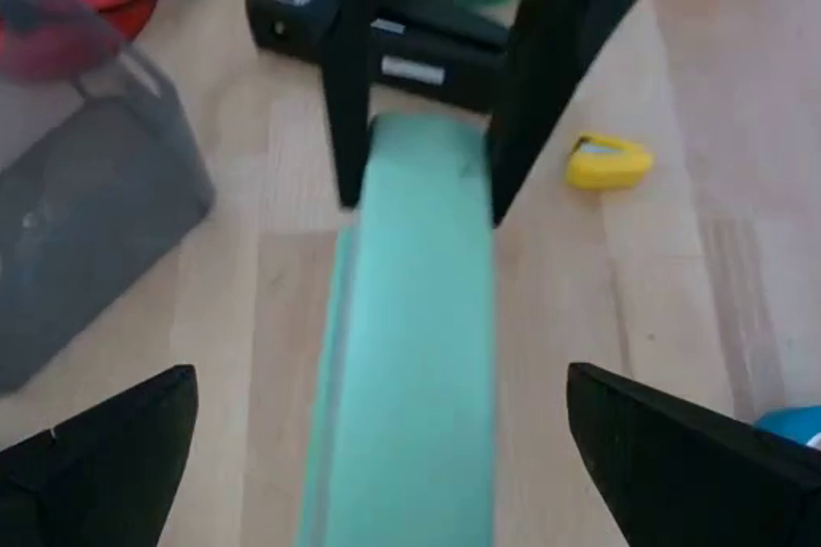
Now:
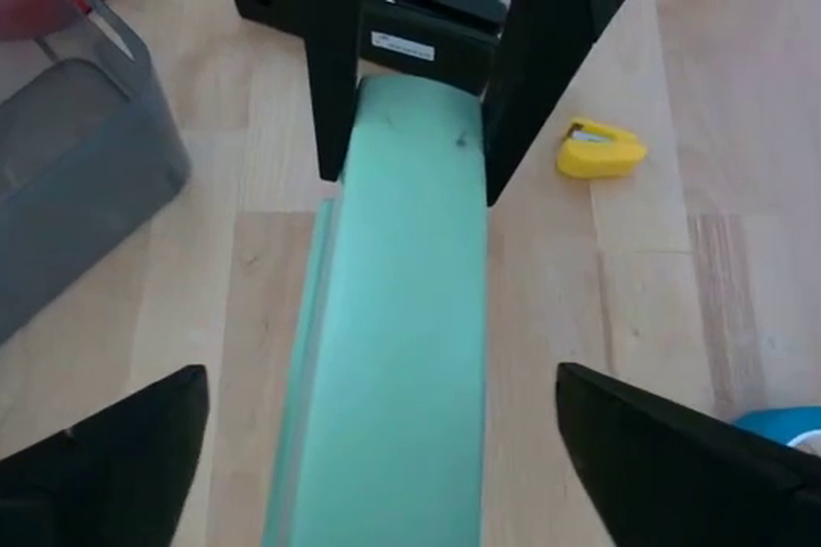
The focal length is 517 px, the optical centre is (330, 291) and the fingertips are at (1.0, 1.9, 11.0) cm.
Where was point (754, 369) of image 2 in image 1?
[773, 369]
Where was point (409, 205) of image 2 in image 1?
[423, 228]
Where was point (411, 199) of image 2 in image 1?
[424, 222]
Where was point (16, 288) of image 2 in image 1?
[58, 313]
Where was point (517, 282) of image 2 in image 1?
[531, 290]
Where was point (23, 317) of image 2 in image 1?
[62, 340]
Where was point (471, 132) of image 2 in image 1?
[476, 160]
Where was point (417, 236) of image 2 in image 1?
[431, 254]
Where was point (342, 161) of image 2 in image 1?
[359, 190]
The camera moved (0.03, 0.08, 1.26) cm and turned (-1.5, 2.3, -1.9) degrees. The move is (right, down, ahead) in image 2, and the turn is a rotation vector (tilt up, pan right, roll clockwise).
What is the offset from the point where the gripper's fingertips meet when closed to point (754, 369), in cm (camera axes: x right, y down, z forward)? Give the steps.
Same point in image 1: (773, 369)
Lens distortion: small
With the camera's turn undone = (773, 369) rotated by (1.5, -2.3, 1.9) degrees = (734, 367)
Disparity in x = 734 - 754 = -20 px
Pixels from centre = 734 - 330 = 404 px
Depth = (focal length * move right - pixels from centre * move ahead) / disparity = (517 * 0.03 - 404 * 1.26) / (-20) = (15.51 - 509.04) / (-20) = -493.53 / (-20) = 24.7 cm
Right of the camera ≈ 20.6 cm
Down from the camera ≈ 3.8 cm
Offset = (right, down, depth) - fingertips = (20.6, 3.8, 24.7) - (1.0, 1.9, 11.0) = (19.6, 1.9, 13.7) cm
Would closing now pinch that exact spot? no
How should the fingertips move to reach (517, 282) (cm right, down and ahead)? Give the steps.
Same point in image 1: (531, 290)
Lens distortion: small
With the camera's turn undone = (531, 290) rotated by (1.5, -2.3, 1.9) degrees = (508, 283)
Disparity in x = 508 - 517 = -9 px, too small to triangulate
Depth by eye ≈ 26.0 cm
Right of the camera = (x - centre x) * depth / focal length = (517 - 330) * 26.0 / 517 = 9.4 cm
Down from the camera = (y - centre y) * depth / focal length = (282 - 291) * 26.0 / 517 = -0.5 cm
Offset = (right, down, depth) - fingertips = (9.4, -0.5, 26.0) - (1.0, 1.9, 11.0) = (8.4, -2.4, 15.0) cm
Would closing now pinch that exact spot? no
